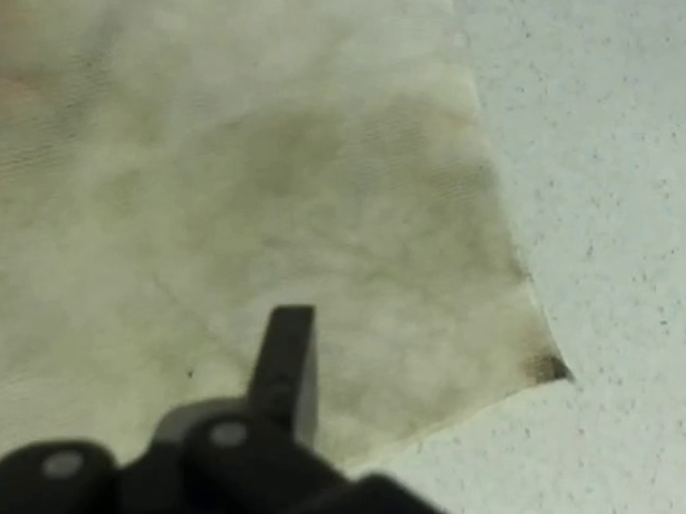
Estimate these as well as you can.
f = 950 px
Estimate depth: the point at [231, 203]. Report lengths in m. 0.328 m
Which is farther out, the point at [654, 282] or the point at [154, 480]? The point at [654, 282]
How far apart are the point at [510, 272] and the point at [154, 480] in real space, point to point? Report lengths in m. 0.274 m
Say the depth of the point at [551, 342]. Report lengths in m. 0.381 m
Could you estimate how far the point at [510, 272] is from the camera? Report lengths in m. 0.375 m
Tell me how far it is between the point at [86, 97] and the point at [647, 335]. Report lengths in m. 0.249 m
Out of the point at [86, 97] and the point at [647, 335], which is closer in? The point at [86, 97]
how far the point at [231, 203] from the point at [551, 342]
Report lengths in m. 0.143 m
